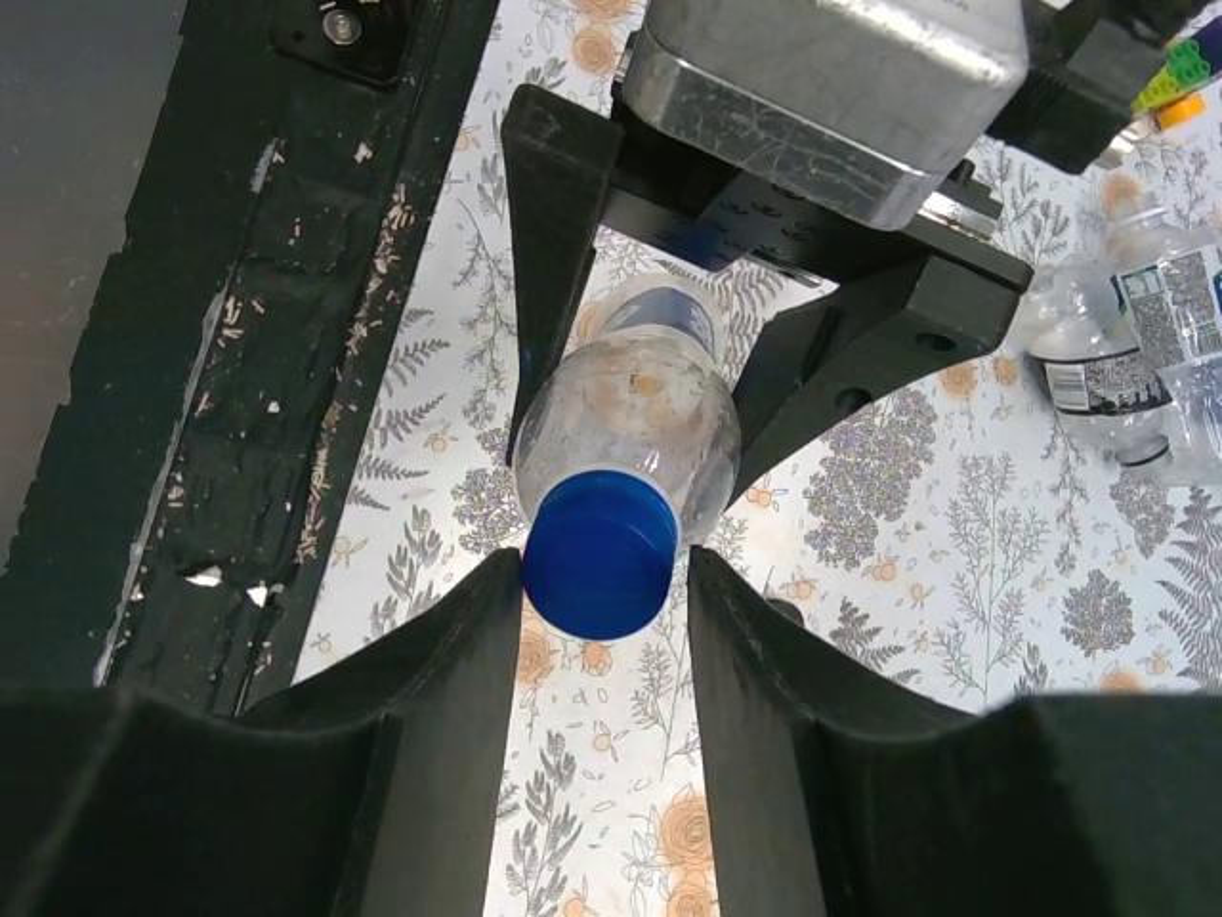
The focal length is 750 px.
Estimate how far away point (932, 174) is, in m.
0.089
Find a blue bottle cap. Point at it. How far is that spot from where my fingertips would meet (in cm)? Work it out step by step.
Where the fingertips would meet: at (604, 563), depth: about 14.9 cm
Blue bottle cap: at (604, 533), depth: about 14.1 cm
Ahead = object depth - fingertip depth = 14.1 - 14.9 = -0.8 cm
Right of the fingertips: about 0.0 cm
Down from the fingertips: about -0.7 cm
Total distance = sqrt(ahead^2 + right^2 + down^2) = sqrt((-0.8)^2 + 0.0^2 + (-0.7)^2) = 1.1 cm
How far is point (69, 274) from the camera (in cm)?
37.0
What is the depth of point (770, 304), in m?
0.466
